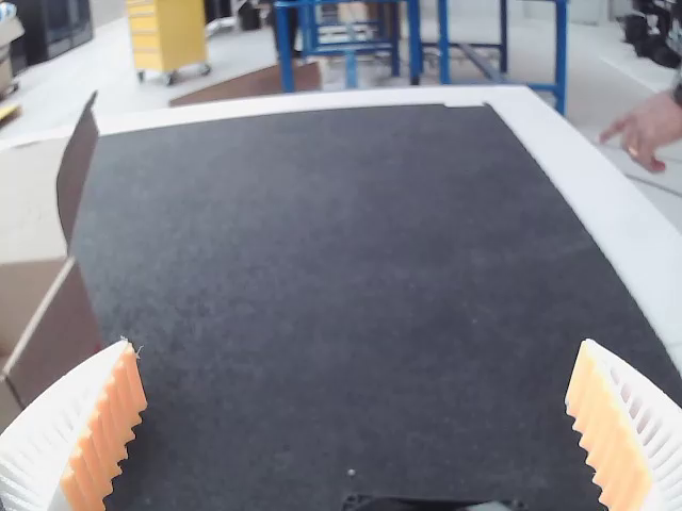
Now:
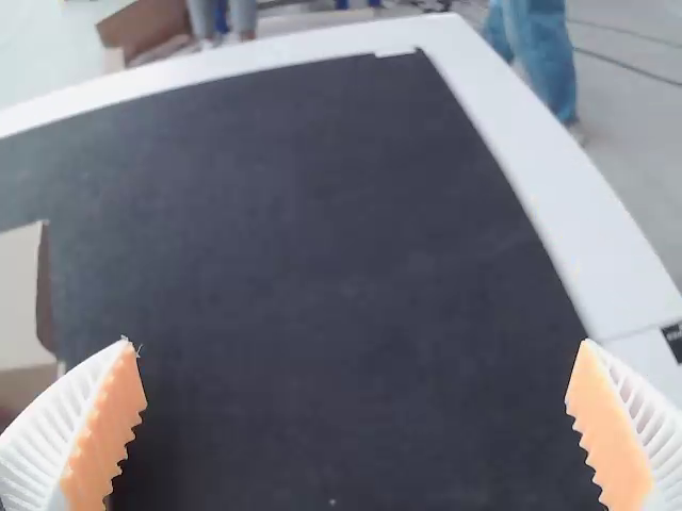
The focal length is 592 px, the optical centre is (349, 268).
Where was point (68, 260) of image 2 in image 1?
[108, 233]
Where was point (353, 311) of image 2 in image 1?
[400, 290]
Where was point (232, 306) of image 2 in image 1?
[271, 277]
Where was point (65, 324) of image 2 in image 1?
[90, 281]
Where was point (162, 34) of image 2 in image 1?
hidden
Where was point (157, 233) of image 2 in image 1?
[204, 218]
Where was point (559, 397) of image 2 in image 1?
hidden
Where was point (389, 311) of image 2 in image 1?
[439, 292]
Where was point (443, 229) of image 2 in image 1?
[501, 233]
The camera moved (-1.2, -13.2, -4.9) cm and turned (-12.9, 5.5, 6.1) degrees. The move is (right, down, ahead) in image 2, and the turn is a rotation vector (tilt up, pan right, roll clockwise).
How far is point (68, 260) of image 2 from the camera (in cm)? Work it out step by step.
Same point in image 1: (108, 233)
Lens distortion: too large to triangulate
Depth ~ 61.3 cm
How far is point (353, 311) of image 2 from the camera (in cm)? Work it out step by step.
Same point in image 1: (400, 290)
Lens distortion: small
Corrected for the turn = (400, 290) rotated by (12.9, -5.5, -6.1) degrees = (338, 153)
Disparity in y = 153 - 311 = -158 px
Pixels from centre = 153 - 268 = -115 px
Depth = (focal length * move down - pixels from centre * move ahead) / disparity = (592 * (-13.2) - (-115) * (-4.9)) / (-158) = (-7814.4 - 563.5) / (-158) = -8377.9 / (-158) = 53.0 cm
